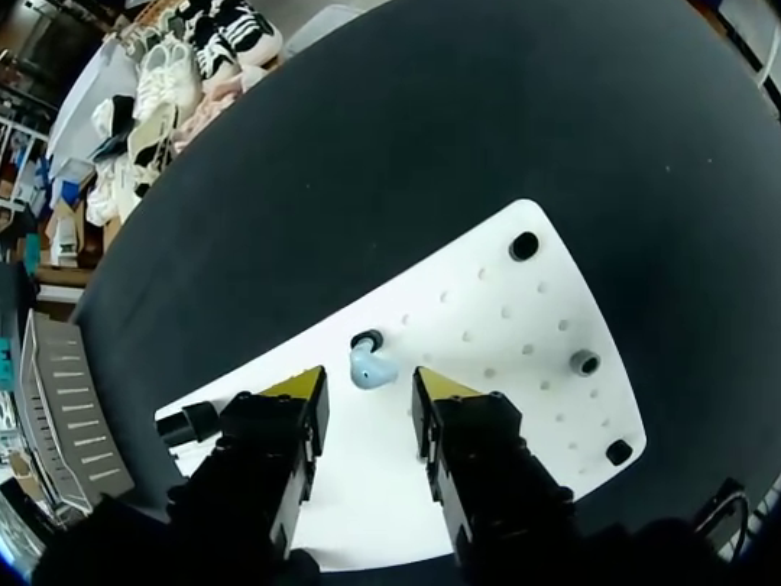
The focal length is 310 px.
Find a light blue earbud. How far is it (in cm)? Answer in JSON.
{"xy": [372, 372], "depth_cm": 10.6}
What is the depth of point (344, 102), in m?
0.17
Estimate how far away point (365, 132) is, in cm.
16.2
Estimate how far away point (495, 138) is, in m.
0.14
